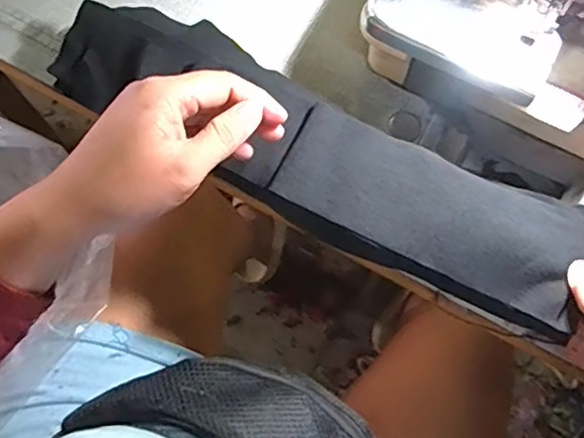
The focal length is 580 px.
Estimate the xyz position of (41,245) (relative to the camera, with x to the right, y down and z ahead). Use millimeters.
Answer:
(-125, 12, 289)

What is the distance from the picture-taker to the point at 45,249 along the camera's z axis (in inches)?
11.45

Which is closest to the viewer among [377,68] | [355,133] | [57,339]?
[355,133]

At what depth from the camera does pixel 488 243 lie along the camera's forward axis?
13.99 inches

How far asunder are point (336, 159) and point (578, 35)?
16.4 cm

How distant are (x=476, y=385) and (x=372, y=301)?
0.546 meters

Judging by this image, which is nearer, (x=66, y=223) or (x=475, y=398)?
(x=66, y=223)

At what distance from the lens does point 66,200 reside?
11.20 inches

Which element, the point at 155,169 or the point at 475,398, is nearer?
the point at 155,169

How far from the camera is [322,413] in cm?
41.5

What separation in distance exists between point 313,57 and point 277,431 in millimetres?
276

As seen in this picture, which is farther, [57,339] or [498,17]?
[57,339]

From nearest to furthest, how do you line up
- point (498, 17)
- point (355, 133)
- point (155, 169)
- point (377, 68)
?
1. point (155, 169)
2. point (498, 17)
3. point (355, 133)
4. point (377, 68)

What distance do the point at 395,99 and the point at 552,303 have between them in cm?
18.4

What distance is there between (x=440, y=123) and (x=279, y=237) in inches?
26.50

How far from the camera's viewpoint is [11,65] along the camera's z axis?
460mm

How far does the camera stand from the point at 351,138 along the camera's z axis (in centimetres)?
37.4

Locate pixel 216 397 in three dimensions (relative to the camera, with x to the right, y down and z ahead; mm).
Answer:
(-53, 122, 420)

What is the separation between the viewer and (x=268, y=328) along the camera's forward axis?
1152 mm

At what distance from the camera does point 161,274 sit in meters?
0.589

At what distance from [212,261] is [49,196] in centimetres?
37.8

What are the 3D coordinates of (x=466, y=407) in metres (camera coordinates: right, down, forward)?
(0.151, 0.161, 0.530)

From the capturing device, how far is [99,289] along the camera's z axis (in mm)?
510
